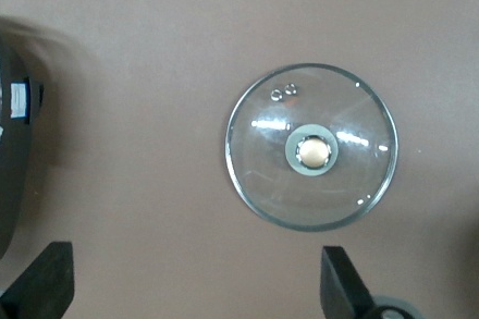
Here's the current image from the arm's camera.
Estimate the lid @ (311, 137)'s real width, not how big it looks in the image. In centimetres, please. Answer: around 24.1 centimetres
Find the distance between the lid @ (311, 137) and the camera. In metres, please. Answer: around 0.555 metres
